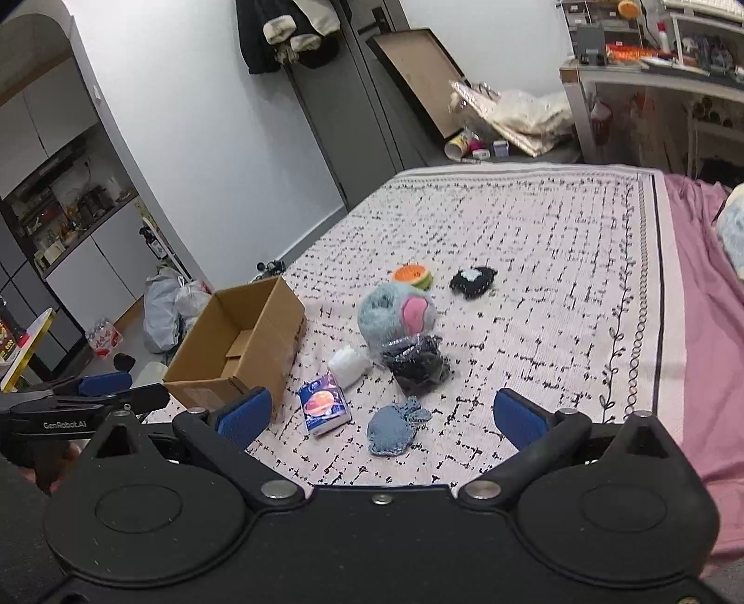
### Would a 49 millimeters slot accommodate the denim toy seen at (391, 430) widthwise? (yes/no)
No.

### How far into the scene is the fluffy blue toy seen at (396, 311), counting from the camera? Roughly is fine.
397 millimeters.

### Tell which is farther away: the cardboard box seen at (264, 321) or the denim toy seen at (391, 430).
The cardboard box.

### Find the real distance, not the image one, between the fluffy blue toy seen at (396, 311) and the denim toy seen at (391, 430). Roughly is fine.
134 millimeters.

